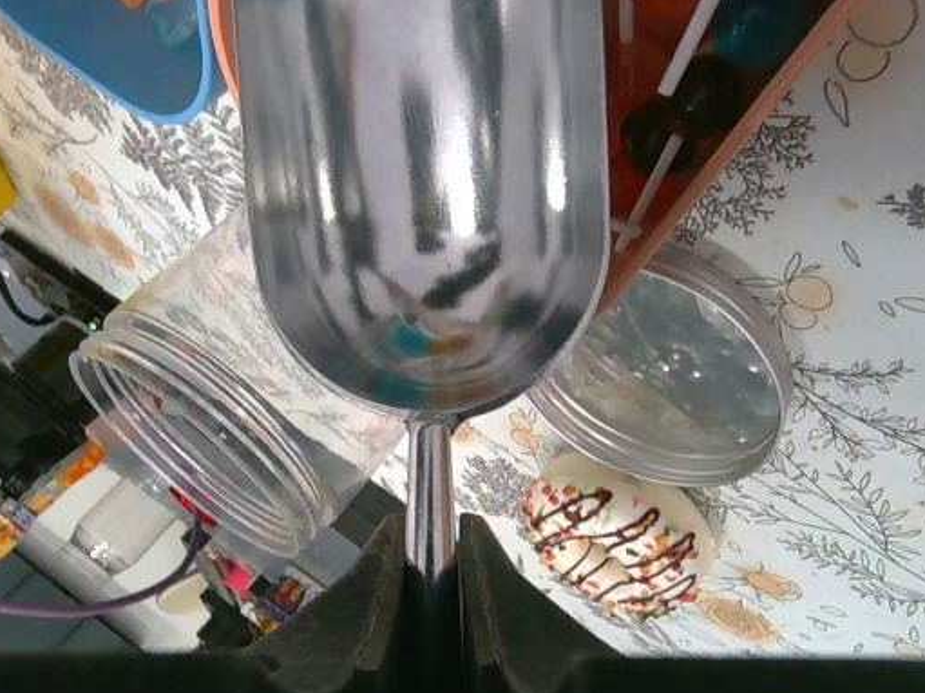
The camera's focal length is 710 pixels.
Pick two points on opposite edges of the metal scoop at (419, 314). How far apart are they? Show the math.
True size ≈ 5.2 cm
Edge pixels: (274, 319), (591, 310)
Size in the image = sqrt((591 - 274)^2 + (319 - 310)^2) = 317 px
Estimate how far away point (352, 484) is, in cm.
20.2
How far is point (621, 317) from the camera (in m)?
0.199
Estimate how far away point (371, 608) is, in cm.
9.2
